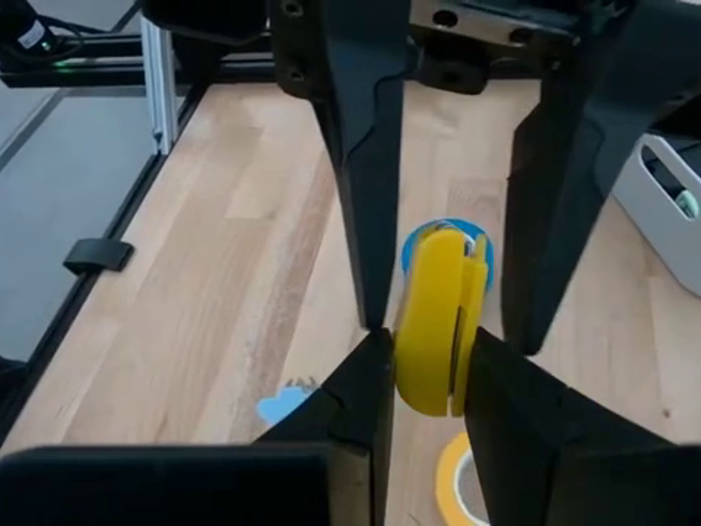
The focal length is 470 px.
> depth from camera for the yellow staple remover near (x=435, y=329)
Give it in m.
0.094 meters
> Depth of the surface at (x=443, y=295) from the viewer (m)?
0.093 meters
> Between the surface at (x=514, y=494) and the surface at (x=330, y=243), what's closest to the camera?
the surface at (x=514, y=494)
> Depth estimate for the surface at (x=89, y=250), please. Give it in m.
0.413 meters
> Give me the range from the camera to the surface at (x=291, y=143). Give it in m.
0.450 meters
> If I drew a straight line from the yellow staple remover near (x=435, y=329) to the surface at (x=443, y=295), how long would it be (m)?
0.007 meters
